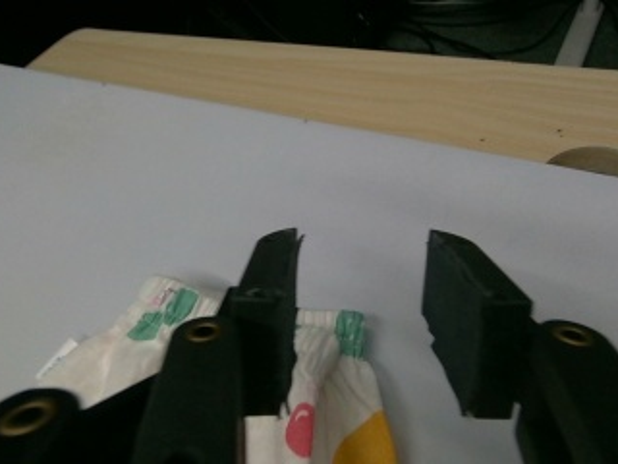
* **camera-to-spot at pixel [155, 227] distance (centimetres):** 22.8
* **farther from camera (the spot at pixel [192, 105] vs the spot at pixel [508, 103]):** spot at pixel [192, 105]
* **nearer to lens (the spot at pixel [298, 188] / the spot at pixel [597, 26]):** spot at pixel [298, 188]
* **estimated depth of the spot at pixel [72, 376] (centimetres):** 15.4
